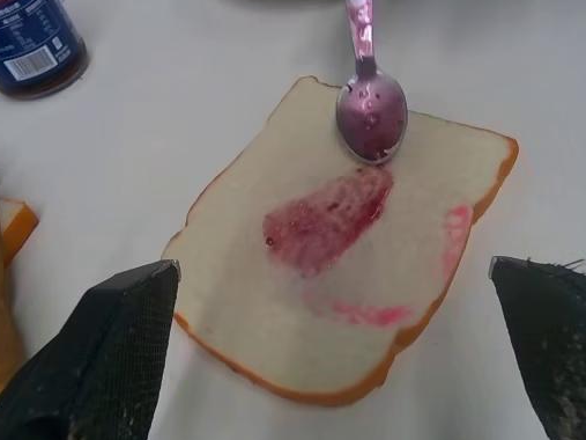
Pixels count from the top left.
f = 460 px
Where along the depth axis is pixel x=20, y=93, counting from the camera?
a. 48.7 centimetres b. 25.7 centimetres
b

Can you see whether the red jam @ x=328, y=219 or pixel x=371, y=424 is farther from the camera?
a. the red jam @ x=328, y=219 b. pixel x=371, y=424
a

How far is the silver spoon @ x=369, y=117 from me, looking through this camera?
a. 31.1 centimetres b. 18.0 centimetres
b

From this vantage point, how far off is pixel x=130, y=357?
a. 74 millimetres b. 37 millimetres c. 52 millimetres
a

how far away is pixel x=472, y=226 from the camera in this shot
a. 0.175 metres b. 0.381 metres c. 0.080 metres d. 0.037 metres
a

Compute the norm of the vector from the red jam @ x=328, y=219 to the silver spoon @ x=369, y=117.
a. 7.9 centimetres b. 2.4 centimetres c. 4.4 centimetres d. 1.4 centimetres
c

